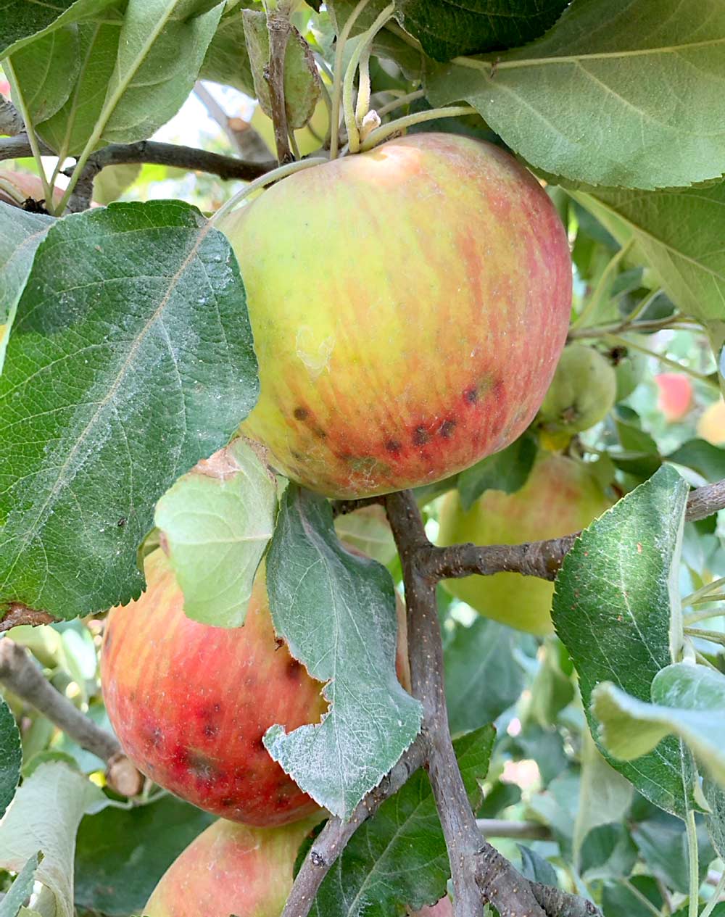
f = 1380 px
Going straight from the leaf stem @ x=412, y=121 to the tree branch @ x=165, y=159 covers 8.6 cm.
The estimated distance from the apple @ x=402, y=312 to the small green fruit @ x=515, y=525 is 19.2 cm.
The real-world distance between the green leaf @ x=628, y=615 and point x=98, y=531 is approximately 11.6 cm.
